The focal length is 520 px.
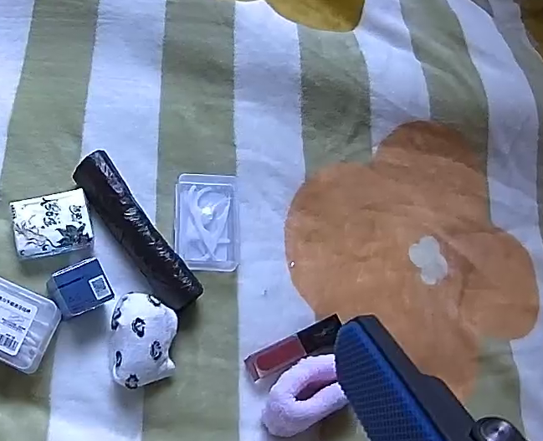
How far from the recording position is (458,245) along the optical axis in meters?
0.483

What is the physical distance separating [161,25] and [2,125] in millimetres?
186

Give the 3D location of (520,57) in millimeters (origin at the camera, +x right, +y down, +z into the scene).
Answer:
(315, -179, 546)

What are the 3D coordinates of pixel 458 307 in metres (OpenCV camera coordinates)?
(0.180, 0.082, 0.456)

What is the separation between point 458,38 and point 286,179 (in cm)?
27.6

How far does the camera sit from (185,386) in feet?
1.218

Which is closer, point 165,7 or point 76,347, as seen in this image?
point 76,347

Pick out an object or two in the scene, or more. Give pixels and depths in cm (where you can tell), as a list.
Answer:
- floral packet (53, 223): 37.4 cm
- red lipstick (292, 345): 39.5 cm
- pink scrunchie (304, 399): 36.2 cm
- clear tray (206, 221)
- black roll (137, 228): 39.1 cm
- panda-print pouch (143, 341): 34.8 cm

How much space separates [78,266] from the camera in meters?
0.354

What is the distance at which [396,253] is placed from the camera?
463 millimetres

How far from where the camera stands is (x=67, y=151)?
42.2cm

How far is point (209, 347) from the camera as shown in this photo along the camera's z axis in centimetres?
39.2

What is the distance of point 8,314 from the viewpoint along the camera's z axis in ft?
1.074

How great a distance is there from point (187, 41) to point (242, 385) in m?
0.321

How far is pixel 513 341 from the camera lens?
454mm

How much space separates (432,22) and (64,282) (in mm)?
481

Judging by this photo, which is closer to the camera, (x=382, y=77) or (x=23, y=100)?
(x=23, y=100)

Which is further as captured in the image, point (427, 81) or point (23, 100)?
point (427, 81)
